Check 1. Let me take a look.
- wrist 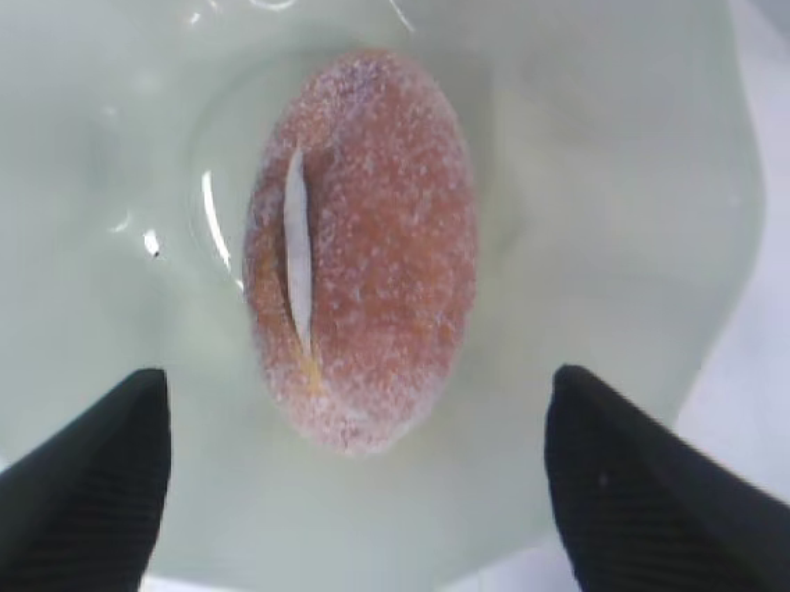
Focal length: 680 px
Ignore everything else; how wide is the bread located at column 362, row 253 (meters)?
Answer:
0.057 metres.
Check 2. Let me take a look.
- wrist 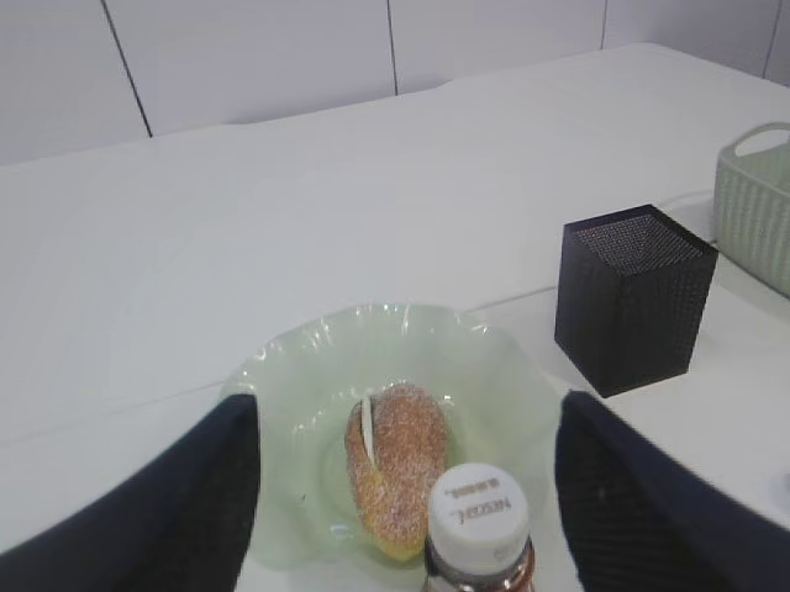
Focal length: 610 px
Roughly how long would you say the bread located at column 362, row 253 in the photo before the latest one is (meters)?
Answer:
0.111 metres.
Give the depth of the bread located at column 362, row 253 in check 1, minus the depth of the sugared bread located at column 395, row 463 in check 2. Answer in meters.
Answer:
-0.176 metres.
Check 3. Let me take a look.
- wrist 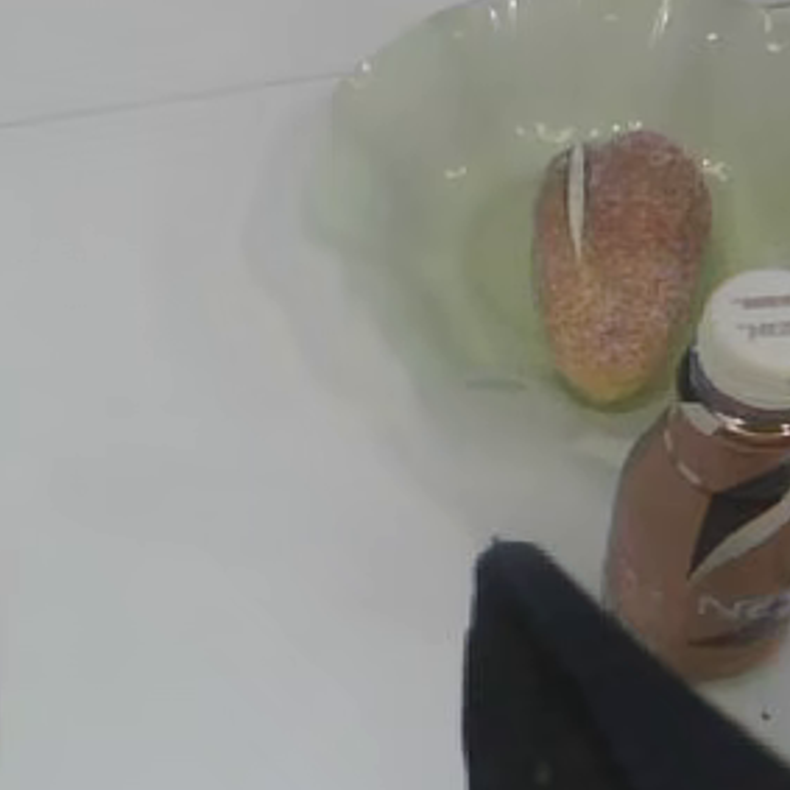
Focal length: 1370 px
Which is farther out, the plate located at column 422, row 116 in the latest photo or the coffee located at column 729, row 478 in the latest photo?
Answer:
The plate.
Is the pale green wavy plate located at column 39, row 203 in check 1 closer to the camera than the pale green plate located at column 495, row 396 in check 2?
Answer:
Yes.
